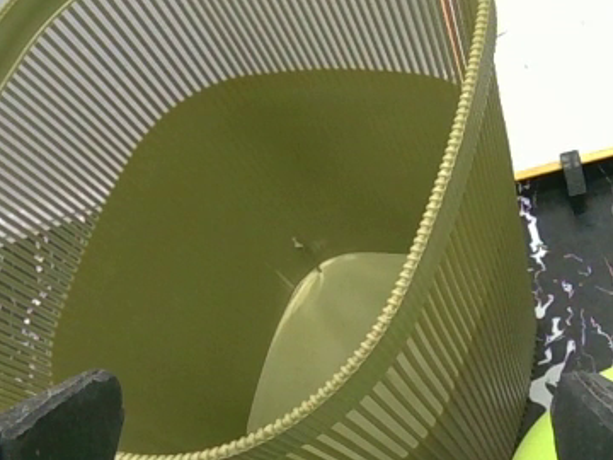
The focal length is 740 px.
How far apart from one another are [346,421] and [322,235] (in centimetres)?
32.6

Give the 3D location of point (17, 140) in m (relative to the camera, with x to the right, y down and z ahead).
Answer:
(-0.140, -0.043, 0.379)

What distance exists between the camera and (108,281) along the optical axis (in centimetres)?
43.3

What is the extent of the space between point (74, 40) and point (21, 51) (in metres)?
0.027

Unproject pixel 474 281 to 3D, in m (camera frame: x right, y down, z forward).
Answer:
(0.067, 0.021, 0.291)

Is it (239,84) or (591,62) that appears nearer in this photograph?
(239,84)

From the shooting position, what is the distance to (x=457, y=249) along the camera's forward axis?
10.67 inches

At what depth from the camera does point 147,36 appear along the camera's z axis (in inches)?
16.03

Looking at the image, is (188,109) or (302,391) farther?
(302,391)

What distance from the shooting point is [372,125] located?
440mm

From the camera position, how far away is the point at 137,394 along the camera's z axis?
1.424 feet

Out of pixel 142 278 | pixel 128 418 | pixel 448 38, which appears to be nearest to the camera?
pixel 448 38

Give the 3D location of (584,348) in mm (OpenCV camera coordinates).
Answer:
(187, 79, 476)

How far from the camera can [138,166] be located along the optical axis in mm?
442

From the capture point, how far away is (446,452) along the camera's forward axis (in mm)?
320

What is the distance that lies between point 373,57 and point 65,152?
0.552 ft

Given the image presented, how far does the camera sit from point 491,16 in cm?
26.1

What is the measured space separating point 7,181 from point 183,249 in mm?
130

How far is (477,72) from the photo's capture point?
0.255m

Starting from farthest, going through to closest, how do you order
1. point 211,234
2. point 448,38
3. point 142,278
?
point 211,234 > point 142,278 > point 448,38

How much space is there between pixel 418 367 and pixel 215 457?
84 mm

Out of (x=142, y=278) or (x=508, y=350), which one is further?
(x=142, y=278)
